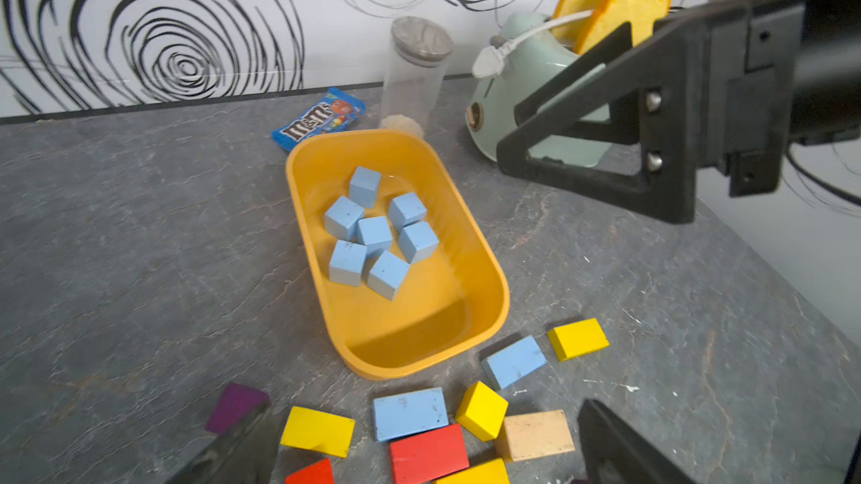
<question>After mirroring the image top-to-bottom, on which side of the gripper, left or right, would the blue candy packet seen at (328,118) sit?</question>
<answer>Left.</answer>
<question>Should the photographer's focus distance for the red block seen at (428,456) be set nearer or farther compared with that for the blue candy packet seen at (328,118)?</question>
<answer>Nearer.</answer>
